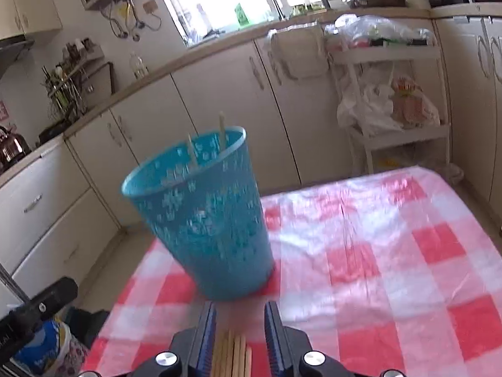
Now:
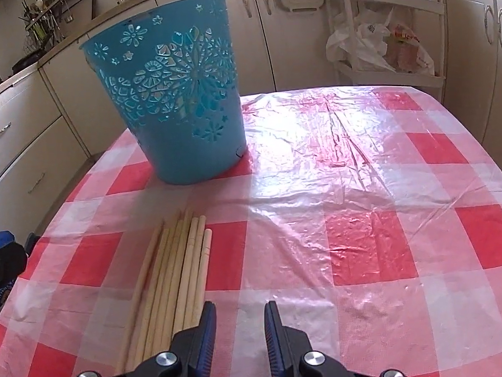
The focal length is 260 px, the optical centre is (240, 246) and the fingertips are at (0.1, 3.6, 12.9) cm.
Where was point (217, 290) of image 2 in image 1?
out of view
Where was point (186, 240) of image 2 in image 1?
[232, 359]
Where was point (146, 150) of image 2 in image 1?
[184, 266]
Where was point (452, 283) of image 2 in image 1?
out of view
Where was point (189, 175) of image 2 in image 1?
[226, 293]
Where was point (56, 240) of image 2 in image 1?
[114, 341]
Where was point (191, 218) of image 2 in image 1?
[234, 338]
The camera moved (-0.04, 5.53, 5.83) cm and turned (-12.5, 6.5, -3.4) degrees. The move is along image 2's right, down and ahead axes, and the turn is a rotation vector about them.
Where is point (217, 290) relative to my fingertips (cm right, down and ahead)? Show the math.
Same point in image 1: out of view, so can't triangulate
Depth ≈ 15.8 cm
Right of the camera = (x − centre x) × depth ÷ focal length = (217 − 240) × 15.8 ÷ 260 = -1.4 cm
Down from the camera = (y − centre y) × depth ÷ focal length = (290 − 246) × 15.8 ÷ 260 = 2.7 cm
From the fingertips = (right, down, depth) − fingertips = (-1.4, 2.7, 15.8) − (0.1, 3.6, 12.9) = (-1.5, -0.9, 2.9) cm
Between the fingers? no
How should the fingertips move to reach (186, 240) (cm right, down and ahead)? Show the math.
Same point in image 1: (232, 359)
Lens distortion: too large to triangulate
Depth ≈ 18.8 cm
Right of the camera = (x − centre x) × depth ÷ focal length = (186 − 240) × 18.8 ÷ 260 = -3.9 cm
Down from the camera = (y − centre y) × depth ÷ focal length = (240 − 246) × 18.8 ÷ 260 = -0.4 cm
From the fingertips = (right, down, depth) − fingertips = (-3.9, -0.4, 18.8) − (0.1, 3.6, 12.9) = (-4.0, -4.0, 5.9) cm
Between the fingers? no
